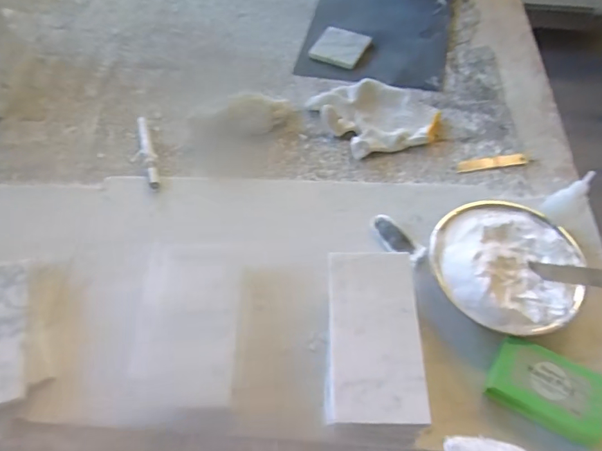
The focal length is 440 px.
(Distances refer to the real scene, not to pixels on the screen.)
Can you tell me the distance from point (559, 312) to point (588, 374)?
0.06 metres

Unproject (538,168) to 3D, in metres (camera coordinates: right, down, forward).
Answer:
(0.309, -0.075, 0.582)

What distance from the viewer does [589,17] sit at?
1724 millimetres

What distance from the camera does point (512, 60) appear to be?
27.08 inches

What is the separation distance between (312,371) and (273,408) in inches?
2.08

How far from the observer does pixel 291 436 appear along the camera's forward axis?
42.4 centimetres

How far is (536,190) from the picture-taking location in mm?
565

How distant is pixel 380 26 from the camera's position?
29.44 inches

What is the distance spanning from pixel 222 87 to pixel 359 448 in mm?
532

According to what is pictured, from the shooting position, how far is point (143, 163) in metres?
0.60

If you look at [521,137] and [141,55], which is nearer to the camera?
[521,137]

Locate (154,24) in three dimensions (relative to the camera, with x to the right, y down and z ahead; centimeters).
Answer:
(-26.0, -35.8, 79.1)

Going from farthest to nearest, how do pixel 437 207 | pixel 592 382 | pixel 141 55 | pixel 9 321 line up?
pixel 141 55
pixel 437 207
pixel 9 321
pixel 592 382

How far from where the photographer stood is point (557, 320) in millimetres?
423

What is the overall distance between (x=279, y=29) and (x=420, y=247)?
47.2 cm

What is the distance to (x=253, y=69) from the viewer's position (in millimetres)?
701

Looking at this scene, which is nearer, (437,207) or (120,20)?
(437,207)

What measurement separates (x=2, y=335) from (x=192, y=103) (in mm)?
400

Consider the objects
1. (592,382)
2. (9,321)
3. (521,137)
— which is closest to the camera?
(592,382)

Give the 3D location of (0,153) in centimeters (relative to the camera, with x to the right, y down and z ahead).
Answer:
(-43.3, -10.4, 63.8)

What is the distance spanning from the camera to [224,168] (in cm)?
59.6

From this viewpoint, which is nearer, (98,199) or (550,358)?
(550,358)

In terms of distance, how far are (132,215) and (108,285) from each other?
0.10 meters
